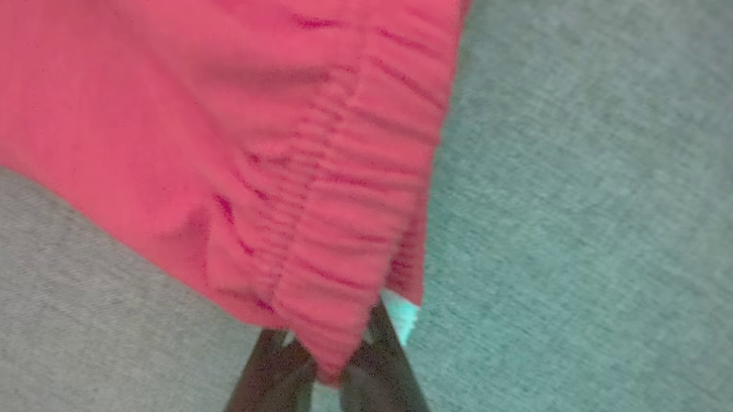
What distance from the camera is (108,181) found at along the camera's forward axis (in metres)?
0.105

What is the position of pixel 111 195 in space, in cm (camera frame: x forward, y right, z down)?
(10.5, -5.6, -0.2)

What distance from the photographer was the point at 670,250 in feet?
0.354

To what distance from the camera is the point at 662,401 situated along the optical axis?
11.6 cm

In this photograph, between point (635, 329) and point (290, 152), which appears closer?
point (290, 152)

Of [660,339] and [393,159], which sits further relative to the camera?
[660,339]

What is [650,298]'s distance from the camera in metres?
0.110

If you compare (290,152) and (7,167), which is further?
(7,167)

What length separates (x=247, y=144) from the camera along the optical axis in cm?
9.3

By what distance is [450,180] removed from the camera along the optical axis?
0.107 meters

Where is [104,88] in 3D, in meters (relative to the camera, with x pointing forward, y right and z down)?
(0.104, -0.056, -0.025)

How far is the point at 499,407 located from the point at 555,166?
5.8cm

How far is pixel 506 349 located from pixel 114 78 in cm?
10.5

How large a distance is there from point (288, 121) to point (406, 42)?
2.4 cm

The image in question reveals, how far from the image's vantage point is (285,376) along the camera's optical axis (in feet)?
0.246

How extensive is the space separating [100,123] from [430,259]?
78mm

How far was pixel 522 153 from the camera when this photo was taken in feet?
0.345

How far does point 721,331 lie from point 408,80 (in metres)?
0.089

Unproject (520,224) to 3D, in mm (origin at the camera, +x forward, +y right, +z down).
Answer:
(108, 32, 4)

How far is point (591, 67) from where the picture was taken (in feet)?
0.332

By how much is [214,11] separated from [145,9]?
0.014 metres
